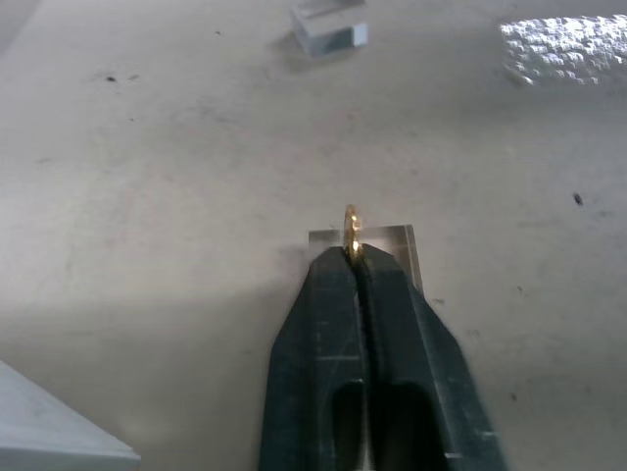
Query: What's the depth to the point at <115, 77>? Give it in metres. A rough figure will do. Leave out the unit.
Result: 0.19
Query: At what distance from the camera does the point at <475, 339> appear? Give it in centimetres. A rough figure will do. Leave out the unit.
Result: 10
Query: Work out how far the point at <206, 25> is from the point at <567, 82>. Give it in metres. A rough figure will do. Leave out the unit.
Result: 0.18
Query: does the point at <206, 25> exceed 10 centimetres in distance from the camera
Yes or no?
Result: yes
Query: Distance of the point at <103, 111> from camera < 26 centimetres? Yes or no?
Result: yes
